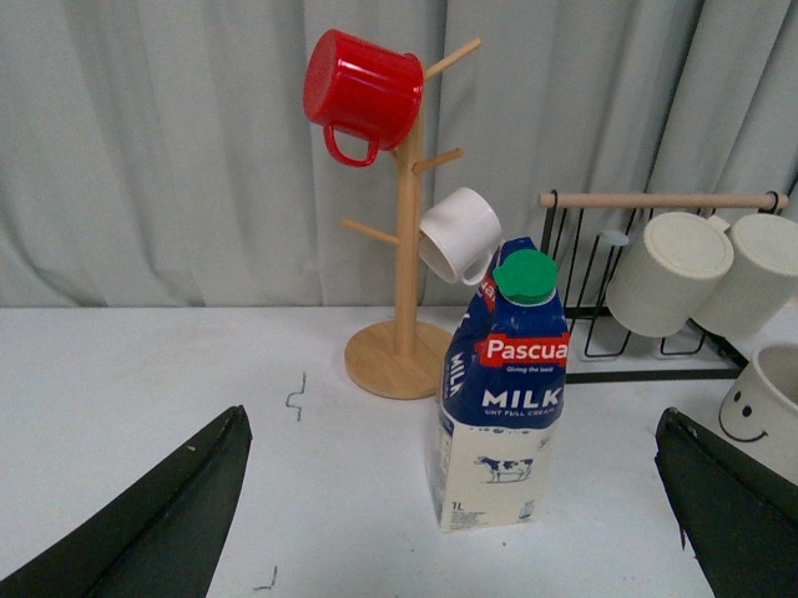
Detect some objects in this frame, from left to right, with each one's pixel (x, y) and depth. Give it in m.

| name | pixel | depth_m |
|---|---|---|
| red mug | [355, 86] | 0.341 |
| wooden mug tree | [402, 356] | 0.517 |
| white mug | [461, 234] | 0.455 |
| blue milk carton | [500, 401] | 0.287 |
| black wire rack | [584, 294] | 0.599 |
| white mug | [678, 259] | 0.415 |
| white mug | [758, 415] | 0.350 |
| white mug | [762, 277] | 0.426 |

